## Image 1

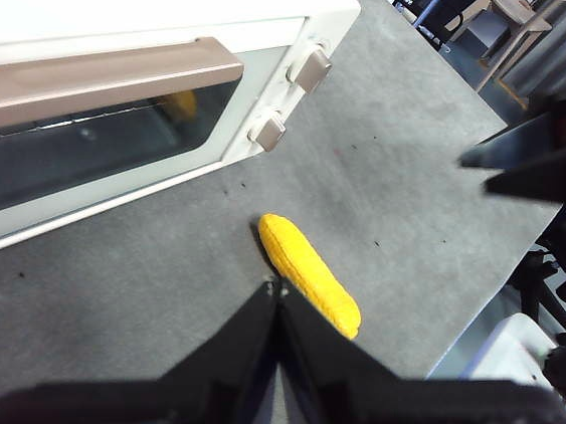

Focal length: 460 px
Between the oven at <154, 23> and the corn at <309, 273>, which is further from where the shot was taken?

the corn

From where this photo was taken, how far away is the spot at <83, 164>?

about 29.3 centimeters

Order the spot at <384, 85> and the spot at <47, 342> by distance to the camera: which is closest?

the spot at <47, 342>

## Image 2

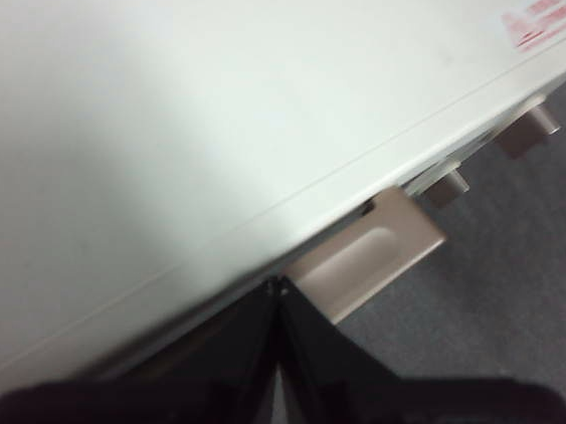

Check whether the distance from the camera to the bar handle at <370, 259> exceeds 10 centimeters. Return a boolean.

true

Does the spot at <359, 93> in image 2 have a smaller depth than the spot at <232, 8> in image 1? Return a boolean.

true

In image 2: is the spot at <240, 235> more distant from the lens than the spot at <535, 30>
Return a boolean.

false

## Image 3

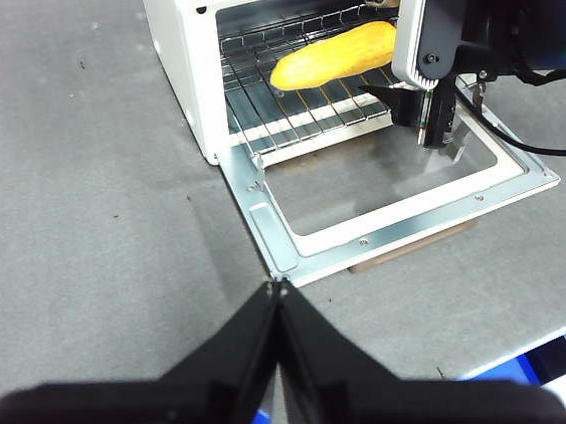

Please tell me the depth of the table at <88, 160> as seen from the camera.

about 48.6 centimeters

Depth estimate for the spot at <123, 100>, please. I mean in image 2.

about 14.4 centimeters

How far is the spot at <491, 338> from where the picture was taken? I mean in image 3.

about 38.9 centimeters

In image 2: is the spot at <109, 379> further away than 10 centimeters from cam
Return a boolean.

true

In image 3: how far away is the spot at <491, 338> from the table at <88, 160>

about 42.5 centimeters

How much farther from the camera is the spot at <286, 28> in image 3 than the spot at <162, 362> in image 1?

21.1 centimeters

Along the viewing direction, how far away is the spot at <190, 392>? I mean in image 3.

about 5.6 centimeters

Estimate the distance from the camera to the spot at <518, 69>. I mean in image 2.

about 18.7 centimeters

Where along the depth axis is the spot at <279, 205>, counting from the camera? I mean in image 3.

about 46.0 centimeters

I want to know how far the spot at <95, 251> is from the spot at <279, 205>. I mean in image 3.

about 18.1 centimeters

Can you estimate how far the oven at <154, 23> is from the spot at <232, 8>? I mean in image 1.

about 5.5 centimeters

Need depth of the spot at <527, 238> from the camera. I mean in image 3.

about 44.3 centimeters

